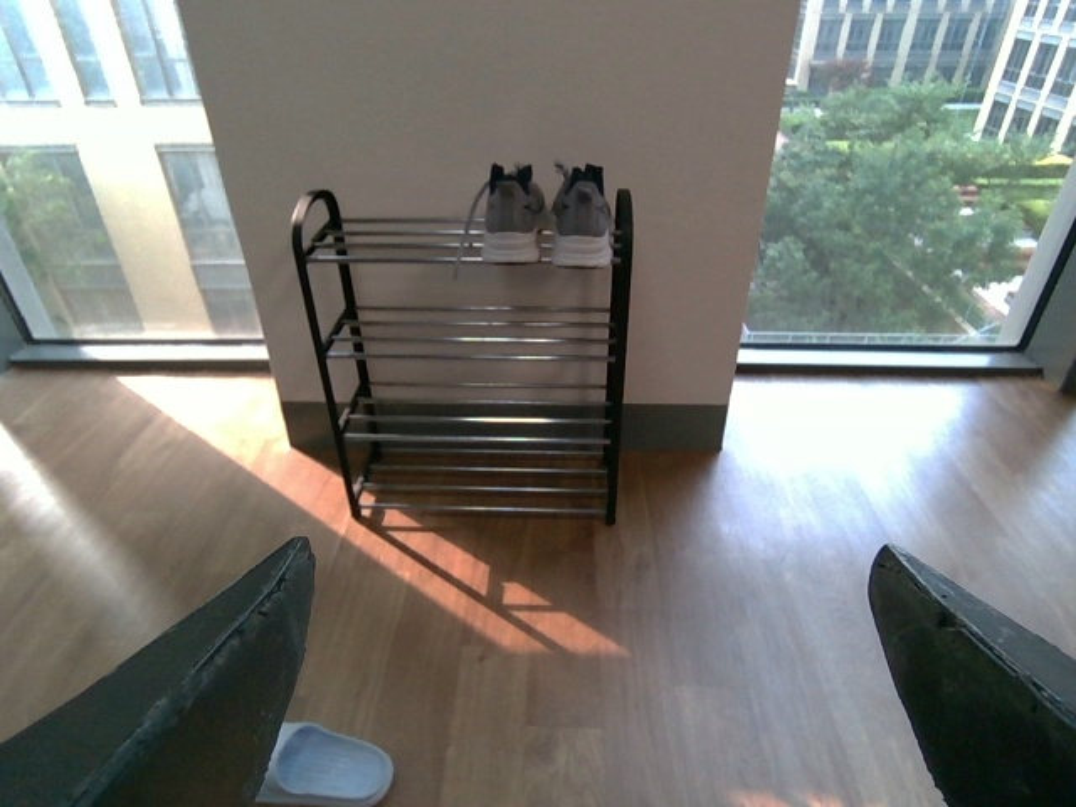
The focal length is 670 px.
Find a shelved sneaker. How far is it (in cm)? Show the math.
Pixel: (580, 209)
Edge pixels: (553, 215), (611, 215)
Span in the image = 611 - 553 = 58 px
True span: about 7.6 cm
Depth = focal length * true span / span in the image = 670 * 7.6 / 58 = 87.8 cm
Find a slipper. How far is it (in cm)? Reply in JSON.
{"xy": [320, 765], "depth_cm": 79.2}
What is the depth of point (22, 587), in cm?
107.2
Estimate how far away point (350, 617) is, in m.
1.016
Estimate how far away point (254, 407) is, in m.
1.522
